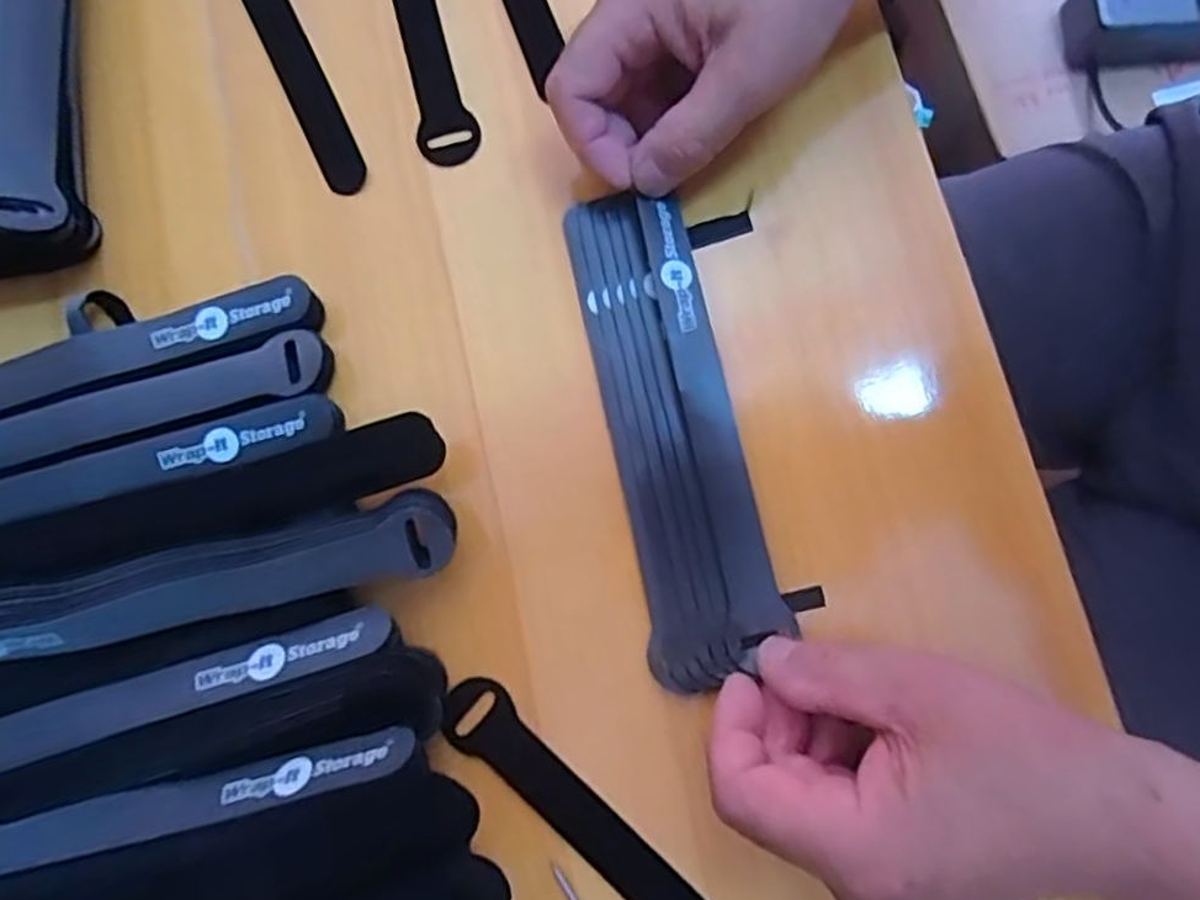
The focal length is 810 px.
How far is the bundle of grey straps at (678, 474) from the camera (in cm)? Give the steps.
Edge pixels: (621, 194), (720, 688)
True size ≈ 20.3 cm
Size in the image = √((720 − 621)² + (688 − 194)²) = 504 px
Distance from the camera = focal length × true size ÷ size in the image = 810 × 20.3 ÷ 504 = 32.6 cm
